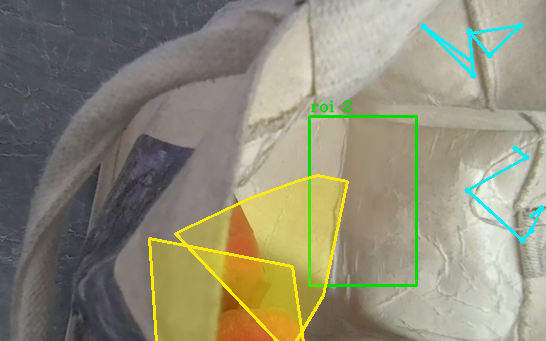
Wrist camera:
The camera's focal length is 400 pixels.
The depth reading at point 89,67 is 34.4 cm.
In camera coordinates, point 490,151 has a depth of 27.9 cm.
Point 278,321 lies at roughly 26.1 cm from the camera.
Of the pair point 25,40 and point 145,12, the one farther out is point 145,12.
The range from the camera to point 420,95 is 28.4 cm.
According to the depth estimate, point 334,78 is 10.9 cm from the camera.
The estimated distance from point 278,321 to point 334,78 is 18.9 cm.
